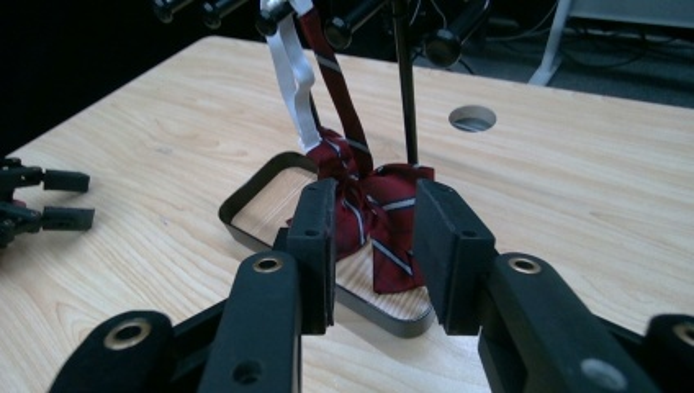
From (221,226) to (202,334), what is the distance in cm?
29.0

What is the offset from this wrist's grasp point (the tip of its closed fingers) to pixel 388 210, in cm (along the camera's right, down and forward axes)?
(1.9, 0.3, 11.9)

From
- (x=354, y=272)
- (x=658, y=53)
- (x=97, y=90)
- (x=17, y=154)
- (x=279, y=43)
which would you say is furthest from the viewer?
(x=658, y=53)

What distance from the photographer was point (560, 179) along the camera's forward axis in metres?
0.311

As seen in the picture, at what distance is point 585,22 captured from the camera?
5.214 feet

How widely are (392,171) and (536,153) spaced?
7.19 inches

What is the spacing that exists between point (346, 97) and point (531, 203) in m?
0.190

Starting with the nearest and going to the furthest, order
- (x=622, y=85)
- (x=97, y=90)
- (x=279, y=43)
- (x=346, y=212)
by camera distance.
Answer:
1. (x=279, y=43)
2. (x=346, y=212)
3. (x=97, y=90)
4. (x=622, y=85)

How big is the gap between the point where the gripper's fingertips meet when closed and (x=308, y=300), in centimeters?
4.2

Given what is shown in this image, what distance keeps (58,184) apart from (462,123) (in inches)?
17.99

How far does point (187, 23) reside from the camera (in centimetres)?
104.8

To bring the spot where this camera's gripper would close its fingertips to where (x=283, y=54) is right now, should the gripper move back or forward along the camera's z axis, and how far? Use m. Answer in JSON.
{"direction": "forward", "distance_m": 0.080}

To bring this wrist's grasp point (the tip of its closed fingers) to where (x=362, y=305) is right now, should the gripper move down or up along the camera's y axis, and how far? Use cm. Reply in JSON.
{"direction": "down", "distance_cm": 6.6}

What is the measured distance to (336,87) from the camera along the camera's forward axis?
20.4 centimetres

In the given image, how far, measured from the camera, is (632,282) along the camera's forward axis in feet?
0.793

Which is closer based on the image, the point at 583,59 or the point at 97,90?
the point at 97,90

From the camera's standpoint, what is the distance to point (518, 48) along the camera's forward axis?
64.72 inches

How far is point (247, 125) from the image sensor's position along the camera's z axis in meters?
0.452

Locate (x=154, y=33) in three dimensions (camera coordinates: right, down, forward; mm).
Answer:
(-507, -430, 934)

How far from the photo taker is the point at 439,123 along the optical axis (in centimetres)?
39.0

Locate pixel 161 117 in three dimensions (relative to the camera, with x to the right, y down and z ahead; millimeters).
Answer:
(-262, -112, 501)

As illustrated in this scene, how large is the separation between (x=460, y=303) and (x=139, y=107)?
585 mm

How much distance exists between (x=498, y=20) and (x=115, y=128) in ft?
6.164

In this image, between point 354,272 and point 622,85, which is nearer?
point 354,272

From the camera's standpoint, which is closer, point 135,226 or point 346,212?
point 346,212

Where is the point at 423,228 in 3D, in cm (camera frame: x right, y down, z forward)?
(2.1, 0.9, 9.7)

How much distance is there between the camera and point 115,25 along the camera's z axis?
2.672 ft
